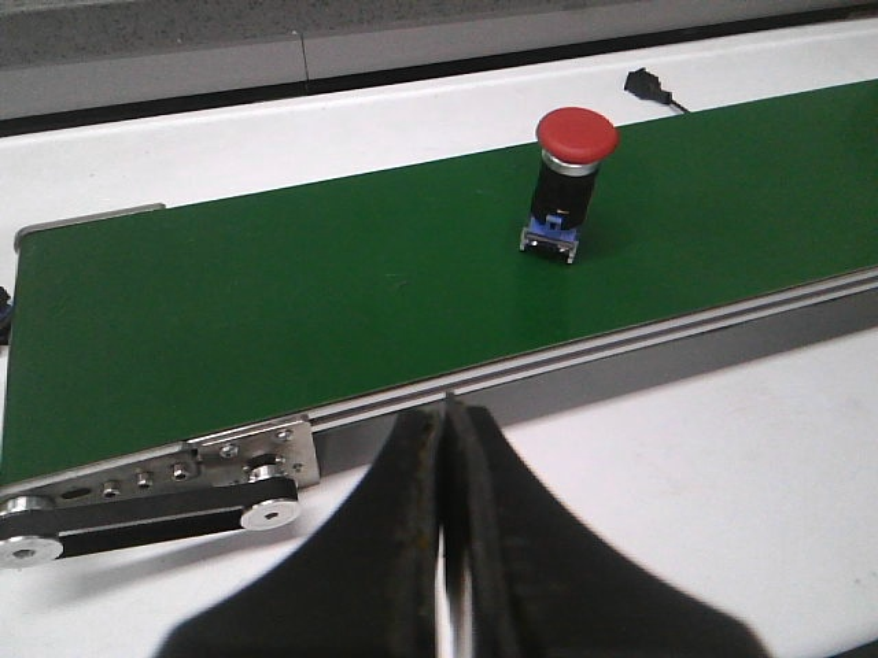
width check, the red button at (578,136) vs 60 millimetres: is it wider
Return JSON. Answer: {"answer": false}
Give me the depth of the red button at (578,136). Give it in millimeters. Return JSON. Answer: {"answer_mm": 300}
